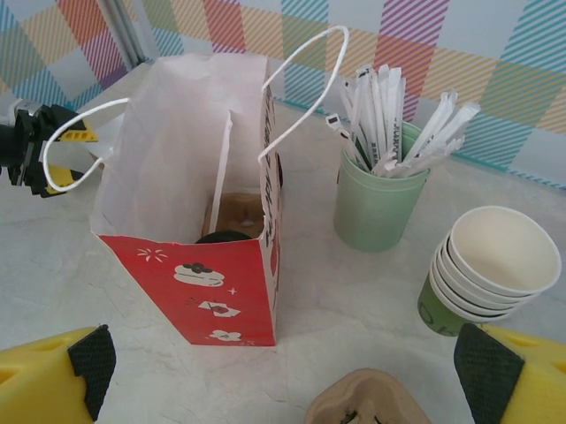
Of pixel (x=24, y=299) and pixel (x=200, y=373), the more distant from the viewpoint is pixel (x=24, y=299).
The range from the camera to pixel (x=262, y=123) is 29 cm.
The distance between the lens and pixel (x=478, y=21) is 46 cm.
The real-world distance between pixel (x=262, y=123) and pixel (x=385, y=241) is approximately 28 cm.
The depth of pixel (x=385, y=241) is 49 cm.
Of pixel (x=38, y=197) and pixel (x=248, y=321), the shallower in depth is pixel (x=248, y=321).
